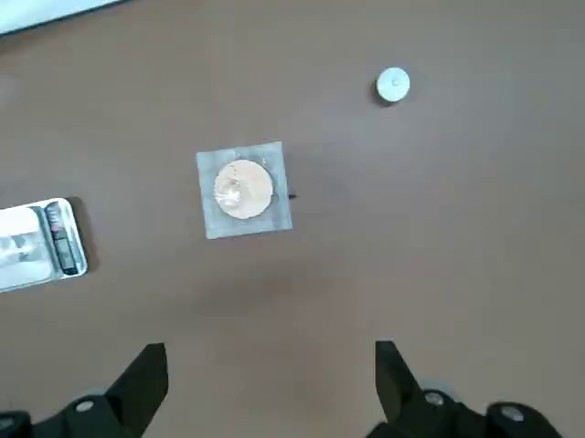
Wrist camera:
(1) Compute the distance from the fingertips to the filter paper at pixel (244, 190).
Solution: 14.2 in.
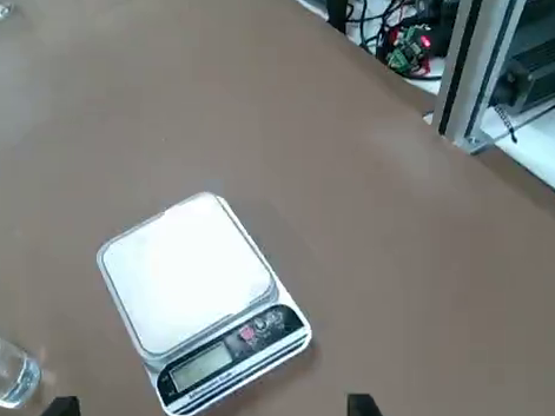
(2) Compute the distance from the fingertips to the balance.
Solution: 10.6 in.
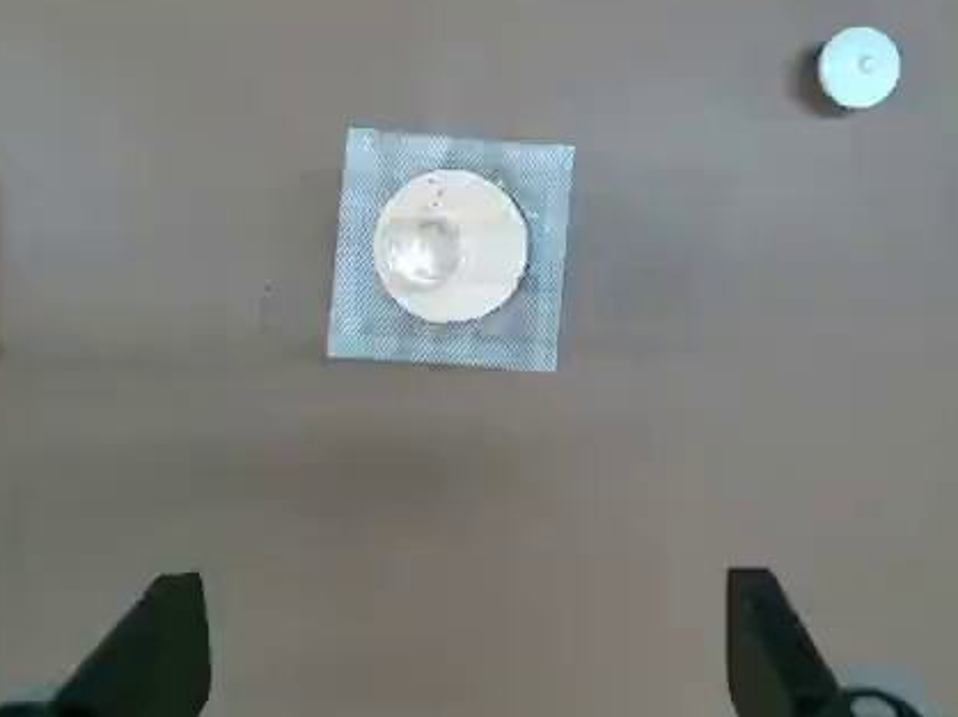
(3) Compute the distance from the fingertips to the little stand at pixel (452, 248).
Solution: 12.9 in.
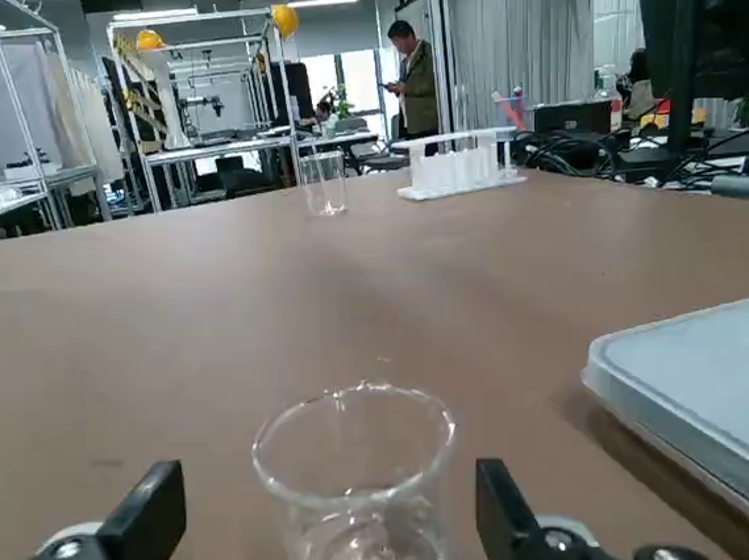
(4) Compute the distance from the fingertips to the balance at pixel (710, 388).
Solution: 6.0 in.
